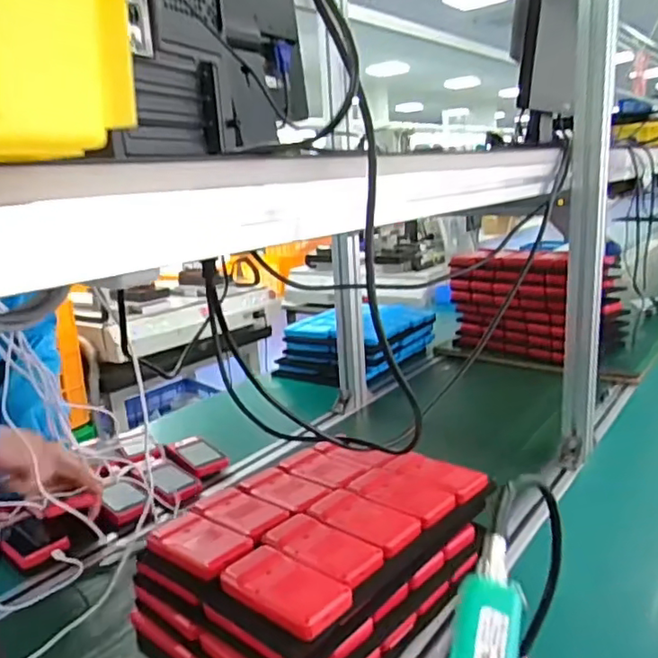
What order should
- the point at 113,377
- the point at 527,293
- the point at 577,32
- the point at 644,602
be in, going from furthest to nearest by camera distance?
the point at 113,377
the point at 527,293
the point at 644,602
the point at 577,32

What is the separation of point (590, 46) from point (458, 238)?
201.0cm

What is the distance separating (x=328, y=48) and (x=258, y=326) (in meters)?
1.585

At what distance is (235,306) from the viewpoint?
2532 millimetres

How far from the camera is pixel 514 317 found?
5.130 feet

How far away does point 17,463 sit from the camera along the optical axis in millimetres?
742

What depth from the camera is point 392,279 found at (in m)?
2.382

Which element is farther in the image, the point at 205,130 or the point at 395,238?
the point at 395,238

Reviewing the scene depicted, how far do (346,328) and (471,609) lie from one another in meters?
0.956

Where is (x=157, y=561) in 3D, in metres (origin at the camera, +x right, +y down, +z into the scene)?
(-0.185, 0.251, 0.651)

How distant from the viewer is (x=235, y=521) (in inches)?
26.45

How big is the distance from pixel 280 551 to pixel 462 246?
2.455 m

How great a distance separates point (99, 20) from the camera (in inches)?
9.56

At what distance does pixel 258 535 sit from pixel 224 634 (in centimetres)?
10.3

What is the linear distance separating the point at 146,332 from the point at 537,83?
5.031 feet

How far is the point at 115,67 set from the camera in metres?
0.251

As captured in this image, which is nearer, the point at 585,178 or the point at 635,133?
the point at 585,178

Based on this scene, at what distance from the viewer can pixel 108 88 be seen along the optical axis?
0.252 metres

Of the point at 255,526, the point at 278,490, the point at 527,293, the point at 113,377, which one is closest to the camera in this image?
the point at 255,526

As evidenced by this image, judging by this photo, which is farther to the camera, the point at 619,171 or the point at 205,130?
the point at 619,171

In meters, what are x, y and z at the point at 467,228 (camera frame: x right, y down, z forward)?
(0.652, -0.471, 2.830)

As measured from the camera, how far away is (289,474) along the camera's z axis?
0.787m

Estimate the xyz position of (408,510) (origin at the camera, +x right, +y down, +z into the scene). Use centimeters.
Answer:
(8.9, 20.3, 67.4)
